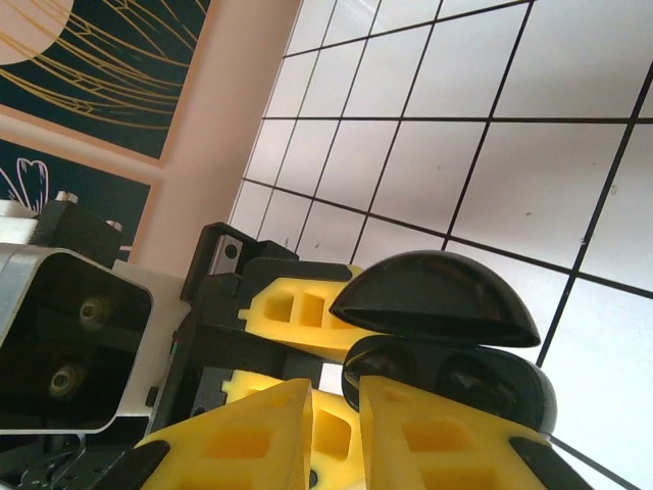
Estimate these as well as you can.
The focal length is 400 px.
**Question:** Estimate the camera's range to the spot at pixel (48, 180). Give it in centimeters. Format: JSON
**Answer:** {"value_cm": 56.4}

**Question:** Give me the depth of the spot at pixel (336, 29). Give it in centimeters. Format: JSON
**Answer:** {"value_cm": 53.1}

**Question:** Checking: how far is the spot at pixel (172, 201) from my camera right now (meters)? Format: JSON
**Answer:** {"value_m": 0.666}

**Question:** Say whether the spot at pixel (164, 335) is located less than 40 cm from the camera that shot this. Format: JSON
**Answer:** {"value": true}

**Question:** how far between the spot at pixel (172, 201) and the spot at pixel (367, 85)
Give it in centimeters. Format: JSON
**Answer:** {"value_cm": 38.3}

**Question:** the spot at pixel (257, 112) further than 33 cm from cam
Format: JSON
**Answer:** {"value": true}

